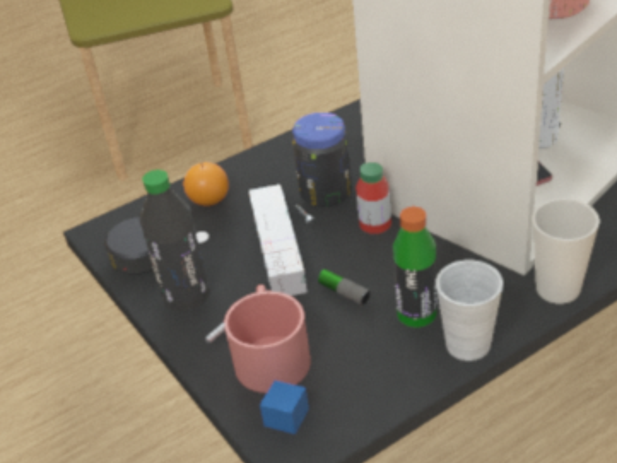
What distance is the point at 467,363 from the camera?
113.8cm

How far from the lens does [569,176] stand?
1.369 meters

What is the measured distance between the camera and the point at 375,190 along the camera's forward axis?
4.243 feet

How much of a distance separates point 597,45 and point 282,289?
598 mm

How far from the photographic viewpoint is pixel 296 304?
3.727 feet

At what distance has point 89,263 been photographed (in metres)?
1.350

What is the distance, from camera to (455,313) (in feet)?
3.561

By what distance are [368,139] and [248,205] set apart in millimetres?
212

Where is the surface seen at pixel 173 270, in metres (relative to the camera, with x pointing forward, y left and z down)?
(1.214, 0.165, 0.049)

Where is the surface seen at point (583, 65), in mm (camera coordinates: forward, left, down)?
(1454, -414, -250)

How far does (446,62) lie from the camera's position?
1.137m

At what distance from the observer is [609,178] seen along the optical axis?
1357 mm

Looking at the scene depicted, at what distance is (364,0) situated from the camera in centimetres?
117.6

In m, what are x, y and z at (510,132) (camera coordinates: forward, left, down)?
(1.127, -0.235, -0.116)

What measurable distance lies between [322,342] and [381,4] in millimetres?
410
